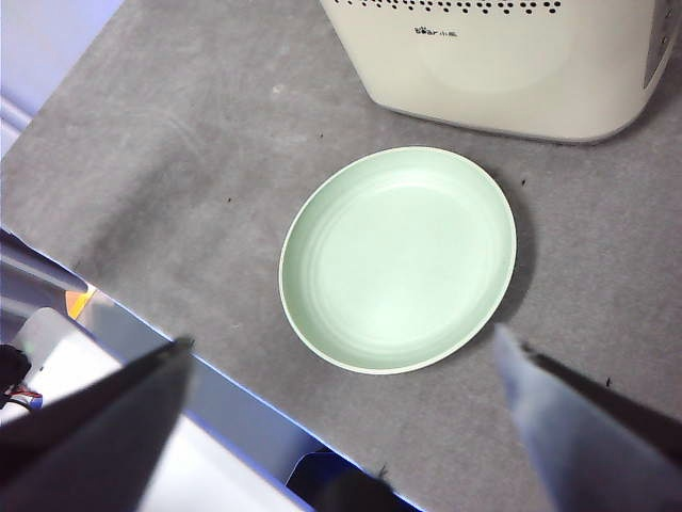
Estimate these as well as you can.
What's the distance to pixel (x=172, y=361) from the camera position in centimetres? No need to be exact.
About 11 cm

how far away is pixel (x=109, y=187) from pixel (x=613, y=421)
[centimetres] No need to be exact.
About 64 cm

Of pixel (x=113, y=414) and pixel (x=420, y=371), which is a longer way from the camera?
Pixel (x=420, y=371)

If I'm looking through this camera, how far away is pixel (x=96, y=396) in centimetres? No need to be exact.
About 9 cm

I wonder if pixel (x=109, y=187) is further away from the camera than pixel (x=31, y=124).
No

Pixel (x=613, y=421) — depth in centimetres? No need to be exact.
About 9 cm

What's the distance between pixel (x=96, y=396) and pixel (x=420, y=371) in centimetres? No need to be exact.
About 29 cm

